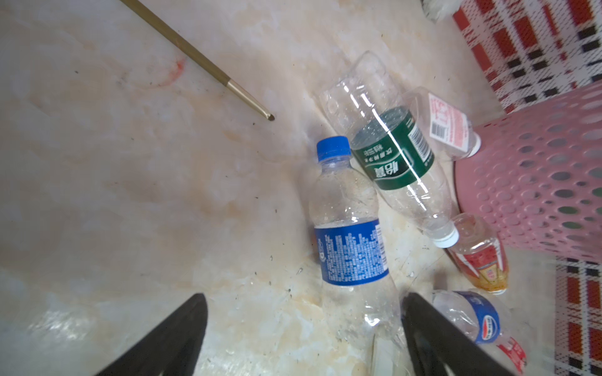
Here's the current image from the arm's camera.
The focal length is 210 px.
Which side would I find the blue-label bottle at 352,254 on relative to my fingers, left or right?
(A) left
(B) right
(B)
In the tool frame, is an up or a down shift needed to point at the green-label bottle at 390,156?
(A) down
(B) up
(B)
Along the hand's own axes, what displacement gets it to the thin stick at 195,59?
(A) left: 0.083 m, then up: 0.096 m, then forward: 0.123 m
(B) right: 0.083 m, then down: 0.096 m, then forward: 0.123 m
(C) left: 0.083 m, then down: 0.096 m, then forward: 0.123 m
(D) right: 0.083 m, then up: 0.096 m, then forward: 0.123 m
(A)
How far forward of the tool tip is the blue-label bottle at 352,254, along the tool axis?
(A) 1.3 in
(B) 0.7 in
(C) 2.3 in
(C)
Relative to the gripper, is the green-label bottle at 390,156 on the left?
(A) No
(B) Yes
(A)
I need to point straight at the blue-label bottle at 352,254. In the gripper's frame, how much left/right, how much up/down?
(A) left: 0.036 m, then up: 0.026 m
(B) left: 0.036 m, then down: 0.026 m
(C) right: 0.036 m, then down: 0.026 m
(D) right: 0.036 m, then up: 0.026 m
(C)
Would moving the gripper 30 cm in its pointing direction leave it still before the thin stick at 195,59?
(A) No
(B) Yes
(A)
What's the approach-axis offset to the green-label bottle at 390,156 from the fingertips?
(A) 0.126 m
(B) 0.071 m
(A)
